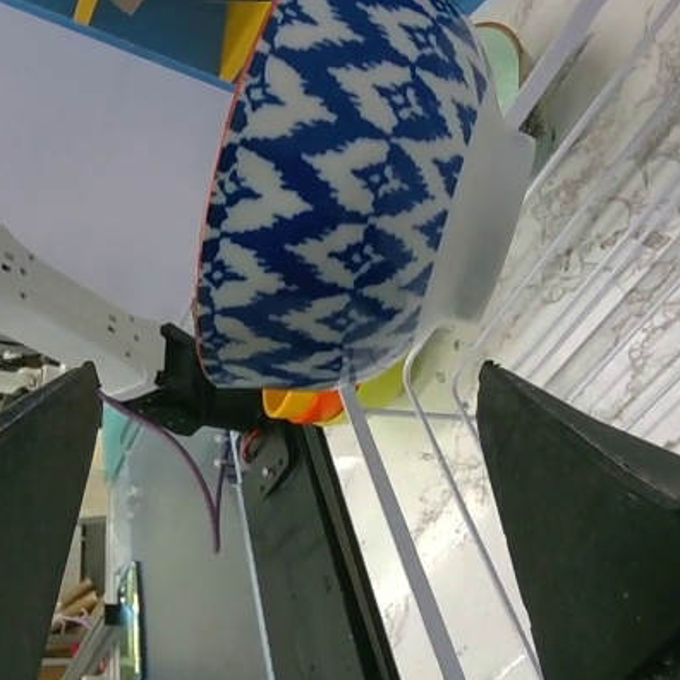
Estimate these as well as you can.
In the left-right direction, the rack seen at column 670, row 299 is displaced from the claw by 18.4 cm to the right.
In the left-right direction, the blue-and-white patterned bowl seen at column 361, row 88 is displaced from the claw by 1.4 cm to the right.
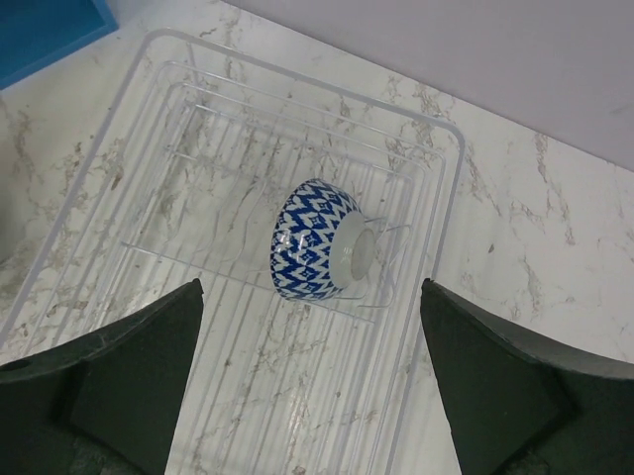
In the left-right direction, the blue-and-white patterned bowl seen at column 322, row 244 is displaced from the claw by 0.8 cm to the right.
